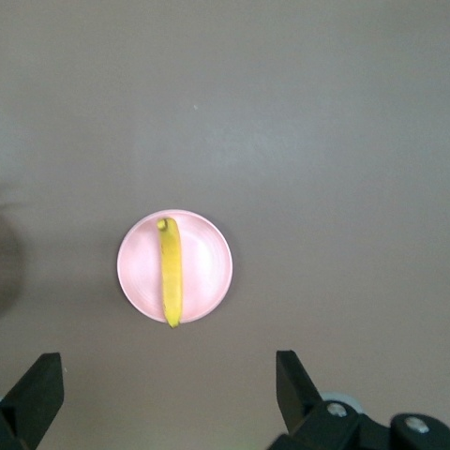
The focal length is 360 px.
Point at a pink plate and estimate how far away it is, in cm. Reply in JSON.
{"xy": [204, 248], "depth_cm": 63.8}
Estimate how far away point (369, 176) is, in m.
0.637
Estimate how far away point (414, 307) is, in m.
0.668
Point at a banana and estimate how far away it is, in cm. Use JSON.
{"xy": [167, 225], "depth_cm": 59.3}
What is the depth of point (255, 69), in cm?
61.1
